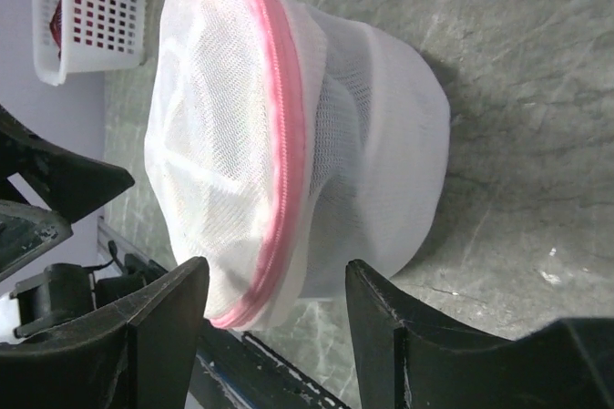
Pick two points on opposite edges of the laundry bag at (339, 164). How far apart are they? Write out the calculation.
Real size ≈ 14.4 cm
Endpoints: (145, 164), (445, 164)
Size in pixels = 445 - 145 = 300 px
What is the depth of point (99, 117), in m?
0.725
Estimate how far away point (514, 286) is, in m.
0.183
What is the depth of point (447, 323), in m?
0.084
